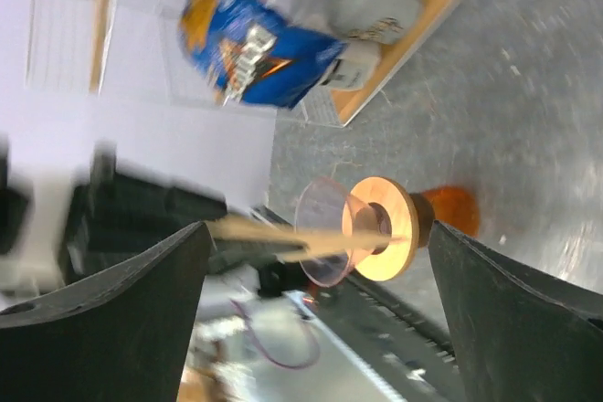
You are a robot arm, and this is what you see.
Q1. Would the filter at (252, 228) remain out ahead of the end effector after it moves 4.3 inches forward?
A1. No.

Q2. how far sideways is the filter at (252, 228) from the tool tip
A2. Left: 1.6 inches.

